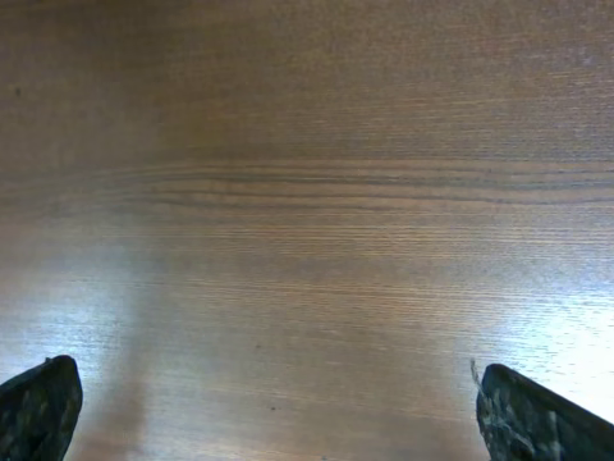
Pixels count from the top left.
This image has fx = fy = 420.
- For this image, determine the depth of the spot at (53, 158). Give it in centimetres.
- about 35 cm
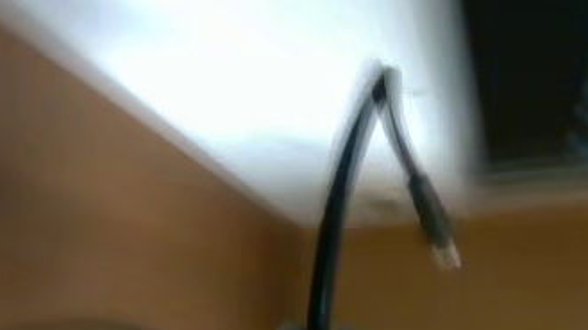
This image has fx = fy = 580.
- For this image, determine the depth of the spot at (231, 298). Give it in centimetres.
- about 92 cm
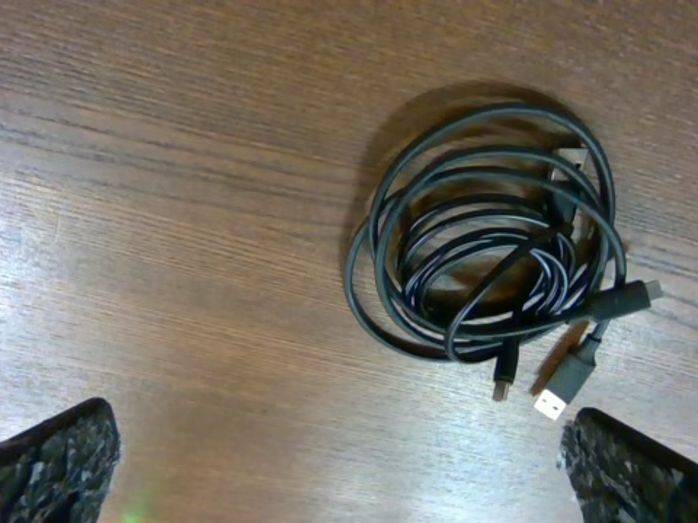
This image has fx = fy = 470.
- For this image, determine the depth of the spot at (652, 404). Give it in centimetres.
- about 25 cm
